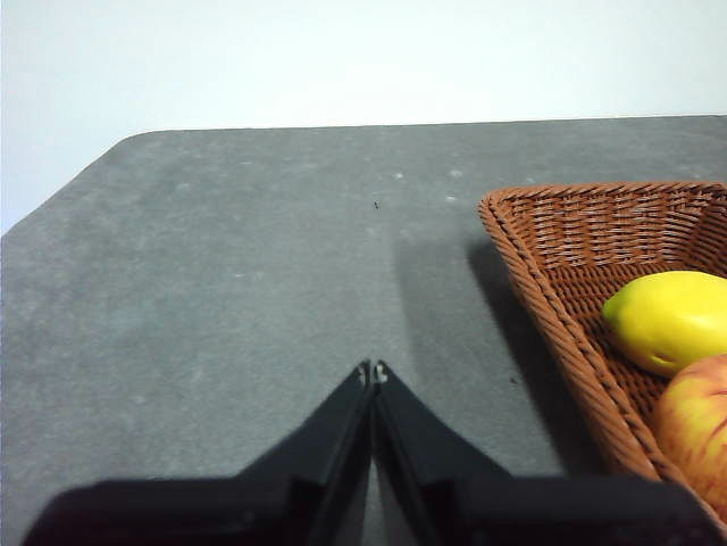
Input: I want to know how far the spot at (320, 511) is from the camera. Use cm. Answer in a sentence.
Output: The depth is 7.0 cm.
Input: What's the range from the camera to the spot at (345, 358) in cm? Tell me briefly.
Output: About 32.4 cm.
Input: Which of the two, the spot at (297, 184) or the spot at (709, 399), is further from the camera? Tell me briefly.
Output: Farther: the spot at (297, 184)
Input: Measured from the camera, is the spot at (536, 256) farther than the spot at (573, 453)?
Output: yes
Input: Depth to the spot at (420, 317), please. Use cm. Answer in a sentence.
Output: I'd estimate 35.9 cm.
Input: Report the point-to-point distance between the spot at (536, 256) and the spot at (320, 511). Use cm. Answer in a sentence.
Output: I get 35.2 cm.
